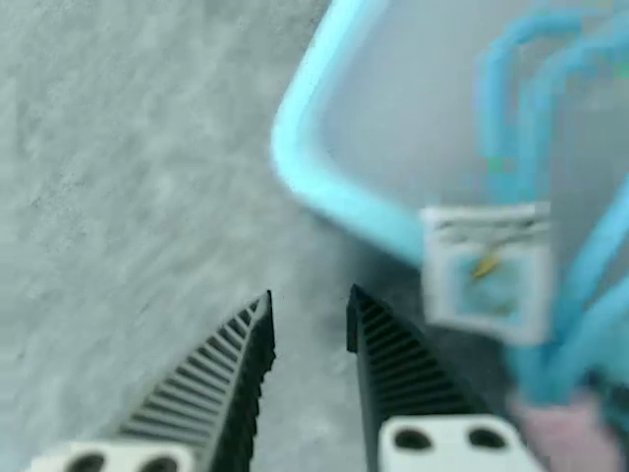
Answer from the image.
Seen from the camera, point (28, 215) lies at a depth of 22 cm.
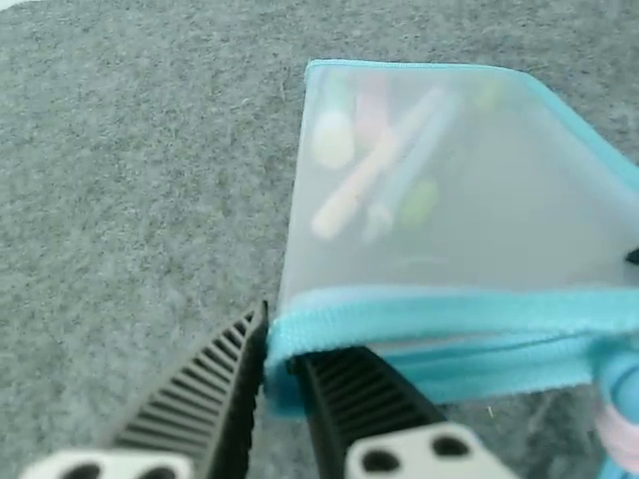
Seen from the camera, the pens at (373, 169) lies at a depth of 22 cm.
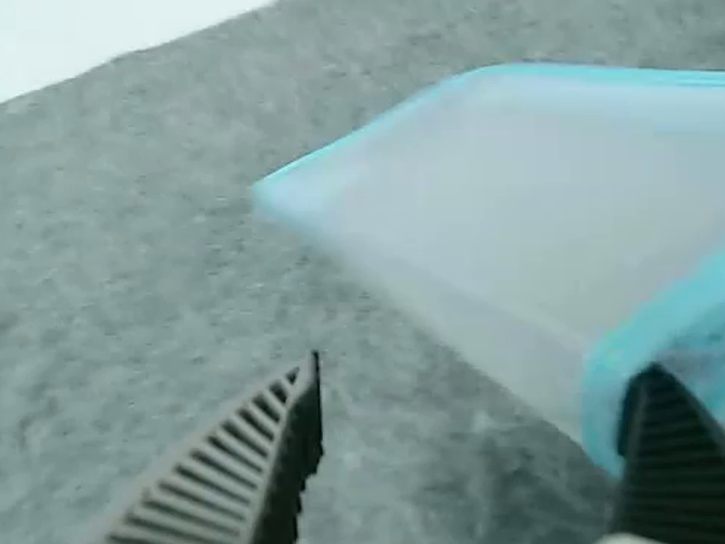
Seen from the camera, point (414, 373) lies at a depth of 24 cm.
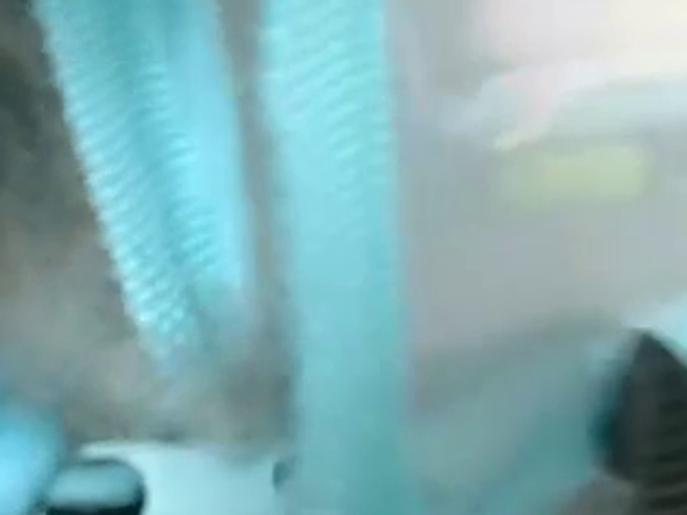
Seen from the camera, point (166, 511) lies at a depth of 9 cm.
